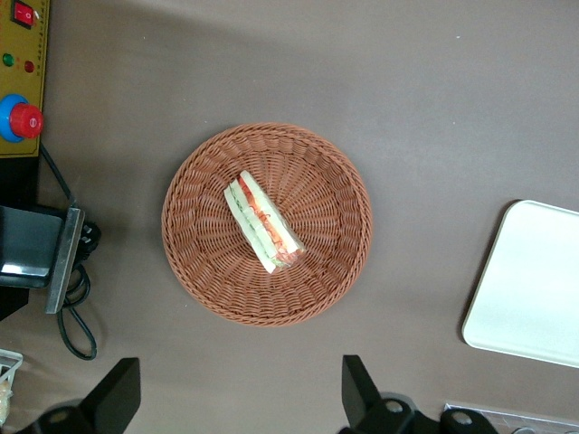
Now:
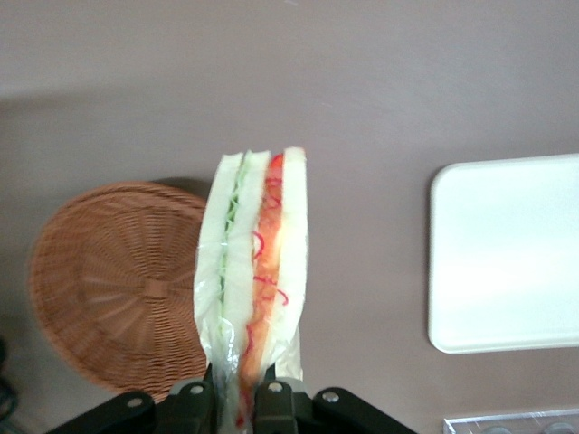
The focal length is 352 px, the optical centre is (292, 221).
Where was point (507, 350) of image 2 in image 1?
[511, 357]
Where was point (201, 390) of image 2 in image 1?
on the gripper
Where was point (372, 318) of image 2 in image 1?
[422, 303]
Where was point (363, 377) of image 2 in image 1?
[397, 350]
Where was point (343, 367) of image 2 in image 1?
[385, 338]
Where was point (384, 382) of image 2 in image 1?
[411, 359]
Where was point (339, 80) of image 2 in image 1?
[469, 106]
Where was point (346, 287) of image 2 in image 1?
[413, 271]
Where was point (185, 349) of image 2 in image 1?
[265, 285]
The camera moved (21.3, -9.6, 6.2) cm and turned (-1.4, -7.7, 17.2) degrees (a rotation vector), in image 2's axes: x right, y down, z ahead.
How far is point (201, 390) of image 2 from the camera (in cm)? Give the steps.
Same point in image 1: it moves with the camera, so can't triangulate
Estimated depth ≈ 11.1 cm
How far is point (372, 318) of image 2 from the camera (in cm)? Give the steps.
Same point in image 1: (422, 303)
Lens distortion: small
Corrected for the turn = (422, 303) rotated by (1.4, 7.7, -17.2) degrees = (496, 247)
Parallax in x = 496 − 372 = 124 px
Pixels from centre = 496 − 292 = 204 px
Depth = (focal length × move right − pixels from centre × move ahead) ÷ parallax = (352 × 21.3 − 204 × 6.2) ÷ 124 = (7497.6 − 1264.8) ÷ 124 = 6232.8 ÷ 124 = 50.3 cm
